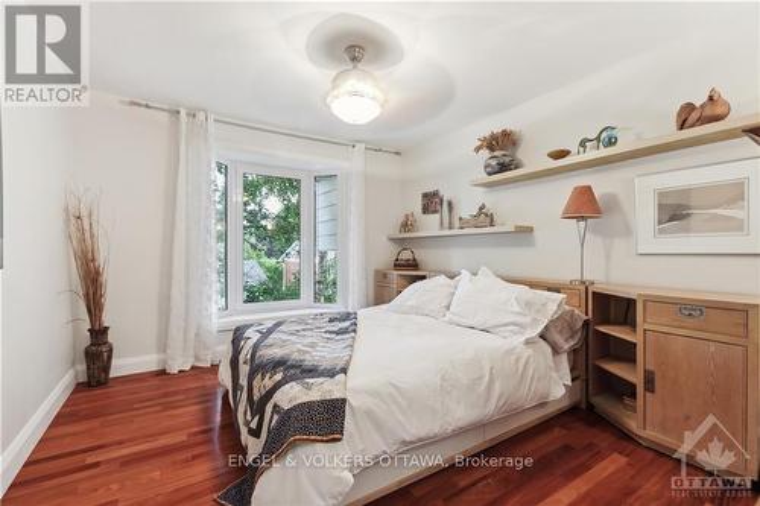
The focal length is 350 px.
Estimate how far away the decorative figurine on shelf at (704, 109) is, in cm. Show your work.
Edges: (676, 129), (728, 101)
True size ≈ 31.2 cm
Apparent size = √((728 - 676)² + (129 - 101)²) = 59 px
Distance from the camera = focal length × true size / apparent size = 350 × 31.2 / 59 = 185.1 cm
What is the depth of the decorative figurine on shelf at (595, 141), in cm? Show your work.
Edges: (578, 144), (618, 134)
True size ≈ 27.6 cm
Apparent size = √((618 - 578)² + (144 - 134)²) = 41 px
Distance from the camera = focal length × true size / apparent size = 350 × 27.6 / 41 = 235.6 cm
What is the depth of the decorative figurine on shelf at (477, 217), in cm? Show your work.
Edges: (458, 218), (494, 218)
True size ≈ 33.5 cm
Apparent size = 494 - 458 = 36 px
Distance from the camera = focal length × true size / apparent size = 350 × 33.5 / 36 = 325.7 cm
